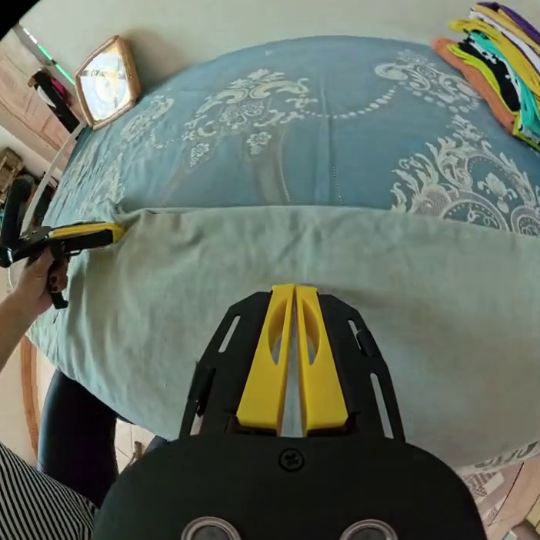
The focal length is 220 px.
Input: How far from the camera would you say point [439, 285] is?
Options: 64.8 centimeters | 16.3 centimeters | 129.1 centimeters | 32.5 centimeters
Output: 16.3 centimeters
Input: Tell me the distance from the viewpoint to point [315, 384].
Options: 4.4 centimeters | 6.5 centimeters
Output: 6.5 centimeters
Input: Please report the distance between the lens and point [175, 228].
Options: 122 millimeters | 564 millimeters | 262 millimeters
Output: 262 millimeters
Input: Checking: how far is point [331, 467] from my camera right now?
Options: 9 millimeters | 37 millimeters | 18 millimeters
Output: 37 millimeters
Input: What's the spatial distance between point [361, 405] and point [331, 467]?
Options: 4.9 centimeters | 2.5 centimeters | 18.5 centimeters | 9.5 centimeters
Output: 2.5 centimeters
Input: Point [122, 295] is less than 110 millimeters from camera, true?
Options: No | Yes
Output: No
